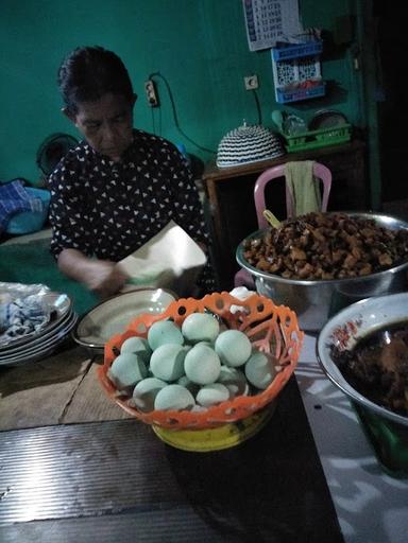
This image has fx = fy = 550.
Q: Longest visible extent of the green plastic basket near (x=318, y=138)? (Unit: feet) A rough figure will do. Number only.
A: 1
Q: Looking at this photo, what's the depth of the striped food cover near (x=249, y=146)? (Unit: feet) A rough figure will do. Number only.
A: 9
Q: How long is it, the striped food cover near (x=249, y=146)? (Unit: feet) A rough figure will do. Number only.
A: 1
